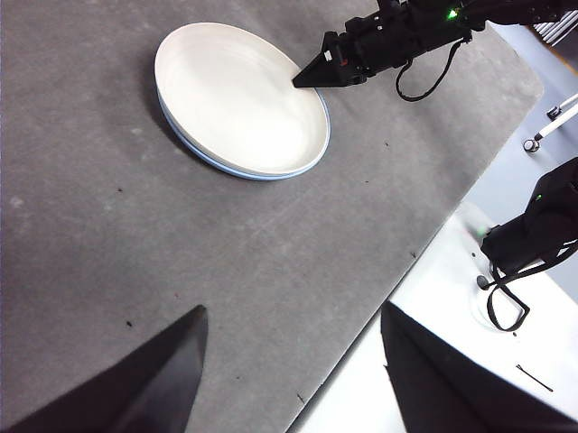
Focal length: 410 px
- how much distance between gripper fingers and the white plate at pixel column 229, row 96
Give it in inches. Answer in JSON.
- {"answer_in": 15.8}
